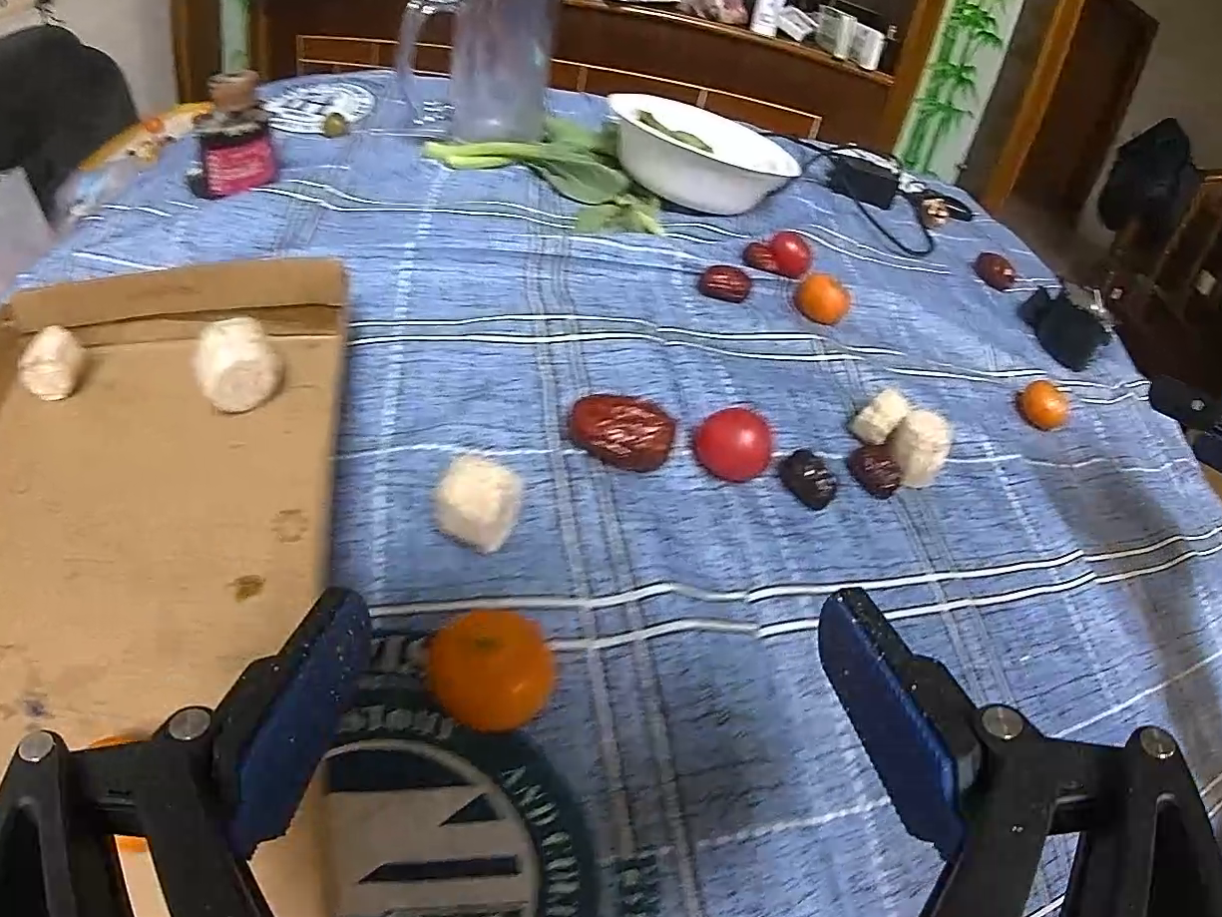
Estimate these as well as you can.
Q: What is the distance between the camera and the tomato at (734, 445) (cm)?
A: Approx. 23.8 centimeters
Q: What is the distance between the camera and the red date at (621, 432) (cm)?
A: Approx. 23.6 centimeters
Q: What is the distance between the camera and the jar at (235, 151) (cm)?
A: Approx. 33.2 centimeters
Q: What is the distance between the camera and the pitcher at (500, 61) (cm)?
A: Approx. 39.1 centimeters
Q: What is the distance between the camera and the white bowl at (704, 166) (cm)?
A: Approx. 37.8 centimeters
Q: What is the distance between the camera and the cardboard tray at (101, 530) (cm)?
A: Approx. 17.3 centimeters
